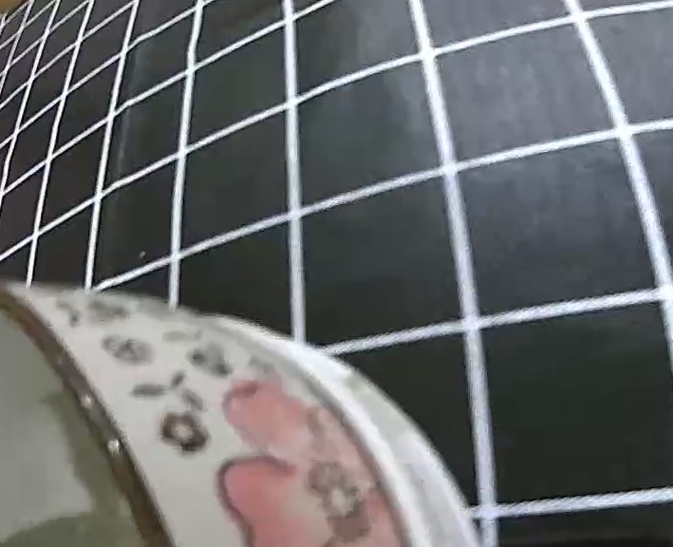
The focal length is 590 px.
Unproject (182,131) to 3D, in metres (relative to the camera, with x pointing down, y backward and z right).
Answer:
(-0.060, -0.227, -0.061)

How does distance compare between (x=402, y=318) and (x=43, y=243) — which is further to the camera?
(x=43, y=243)

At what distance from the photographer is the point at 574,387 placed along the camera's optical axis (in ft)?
0.410

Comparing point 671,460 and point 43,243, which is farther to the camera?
point 43,243

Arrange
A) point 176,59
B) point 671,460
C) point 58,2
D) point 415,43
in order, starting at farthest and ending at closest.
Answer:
point 58,2 → point 176,59 → point 415,43 → point 671,460

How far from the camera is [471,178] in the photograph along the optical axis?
15.7 centimetres

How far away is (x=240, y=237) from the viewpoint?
0.624 feet

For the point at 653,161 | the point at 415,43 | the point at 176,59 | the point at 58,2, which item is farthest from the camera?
the point at 58,2

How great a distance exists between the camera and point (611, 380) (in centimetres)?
12.1

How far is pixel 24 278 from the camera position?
257mm

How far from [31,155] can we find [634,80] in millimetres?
296

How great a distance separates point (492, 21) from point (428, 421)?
0.420 feet

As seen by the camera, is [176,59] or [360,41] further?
[176,59]

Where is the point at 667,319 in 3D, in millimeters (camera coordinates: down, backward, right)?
(7, -120, 77)

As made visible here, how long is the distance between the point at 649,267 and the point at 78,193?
235mm

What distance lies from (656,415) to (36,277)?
25.6 centimetres

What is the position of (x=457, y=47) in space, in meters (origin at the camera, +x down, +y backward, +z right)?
(-0.075, -0.176, 0.038)

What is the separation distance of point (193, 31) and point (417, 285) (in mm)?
177

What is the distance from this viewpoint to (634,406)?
0.117m

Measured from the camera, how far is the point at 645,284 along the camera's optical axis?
0.125 meters

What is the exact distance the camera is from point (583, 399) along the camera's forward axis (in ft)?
0.404

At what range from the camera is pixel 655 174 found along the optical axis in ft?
0.435

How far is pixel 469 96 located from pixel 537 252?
0.182 ft
